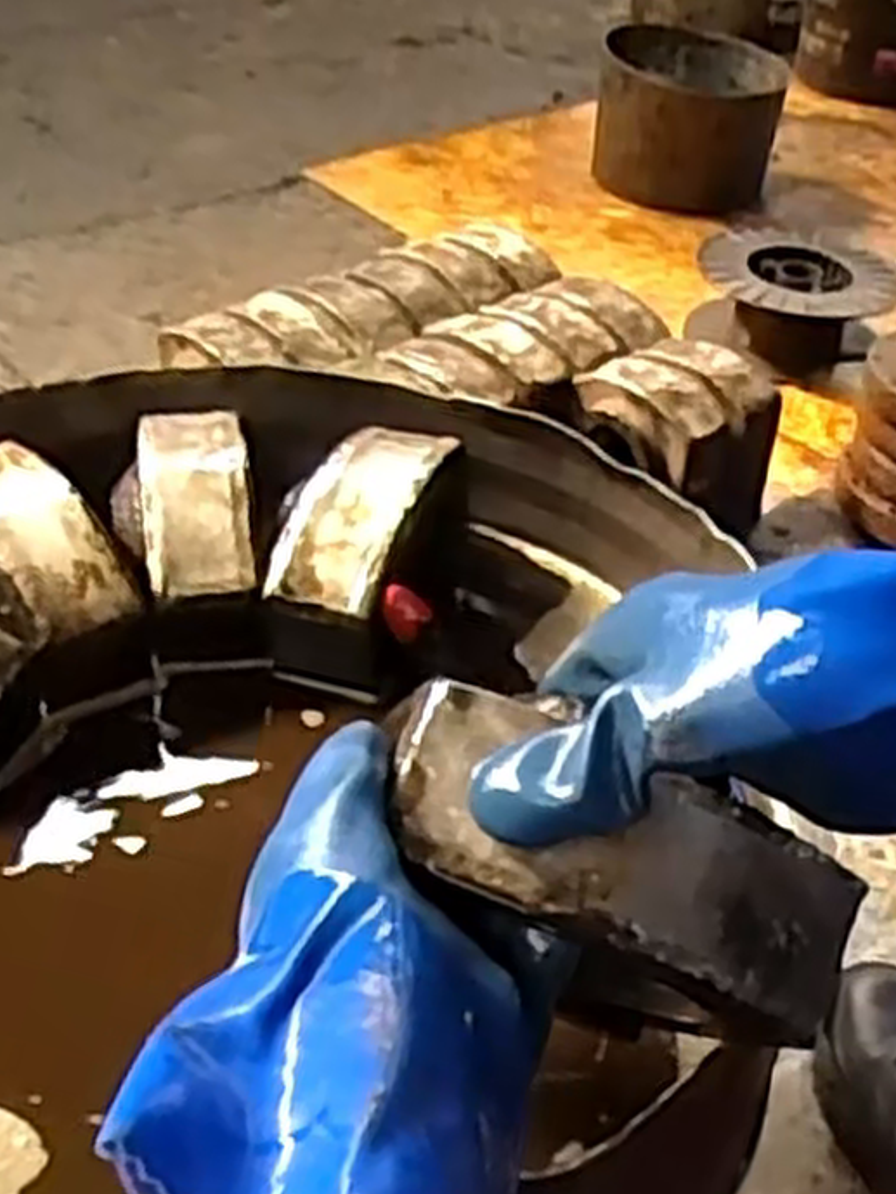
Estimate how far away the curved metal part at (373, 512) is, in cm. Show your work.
Edges: (400, 430), (306, 607)
Physical span: about 11.1 cm
Apparent span = sqrt((400 - 306)^2 + (607 - 430)^2) = 200 px
Focal length: about 1390 px
Distance from the camera = focal length * physical span / apparent span = 1390 * 11.1 / 200 = 77.1 cm
